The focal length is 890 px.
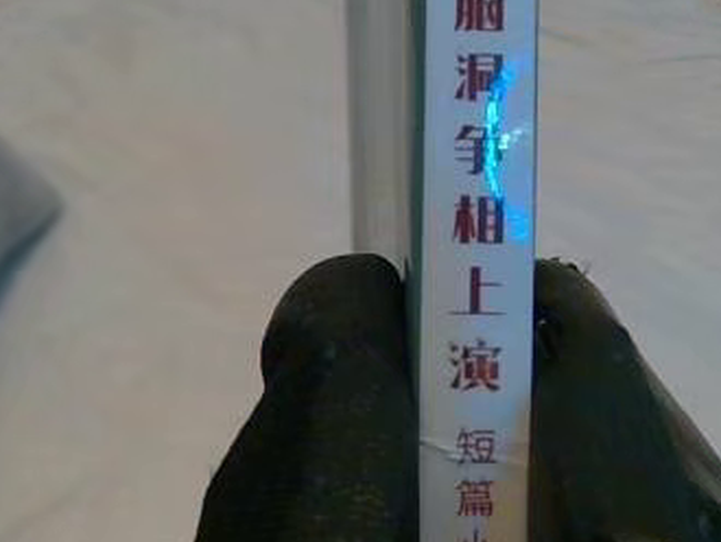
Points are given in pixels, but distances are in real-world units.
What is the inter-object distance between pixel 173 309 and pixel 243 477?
0.394 meters

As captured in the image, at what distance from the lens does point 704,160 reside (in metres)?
0.579

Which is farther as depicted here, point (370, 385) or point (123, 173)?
point (123, 173)

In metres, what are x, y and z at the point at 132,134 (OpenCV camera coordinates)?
(-0.154, -0.092, 0.601)

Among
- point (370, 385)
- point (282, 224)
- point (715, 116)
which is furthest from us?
point (715, 116)

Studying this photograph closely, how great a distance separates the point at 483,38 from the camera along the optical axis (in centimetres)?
7.2

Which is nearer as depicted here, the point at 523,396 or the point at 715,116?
the point at 523,396

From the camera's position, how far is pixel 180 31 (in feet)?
2.451

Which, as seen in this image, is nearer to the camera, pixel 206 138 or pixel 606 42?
pixel 206 138

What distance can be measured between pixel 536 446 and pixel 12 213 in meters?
0.440

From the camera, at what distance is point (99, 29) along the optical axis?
75.2 centimetres

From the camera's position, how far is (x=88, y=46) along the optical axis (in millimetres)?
721

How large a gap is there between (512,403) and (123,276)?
16.71 inches

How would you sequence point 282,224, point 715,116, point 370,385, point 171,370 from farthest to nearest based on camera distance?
point 715,116, point 282,224, point 171,370, point 370,385

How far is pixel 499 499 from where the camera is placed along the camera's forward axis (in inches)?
2.77

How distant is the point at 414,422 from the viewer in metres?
0.069

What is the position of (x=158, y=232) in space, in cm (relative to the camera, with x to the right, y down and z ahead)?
(-11.4, -2.1, 50.6)

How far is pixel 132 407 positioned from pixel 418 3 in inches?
13.46

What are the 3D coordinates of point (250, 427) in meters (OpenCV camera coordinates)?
(-0.009, 0.013, 0.072)

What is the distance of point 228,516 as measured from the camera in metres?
0.064

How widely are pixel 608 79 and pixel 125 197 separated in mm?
375

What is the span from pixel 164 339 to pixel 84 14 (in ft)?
1.518

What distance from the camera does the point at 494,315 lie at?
0.071 metres
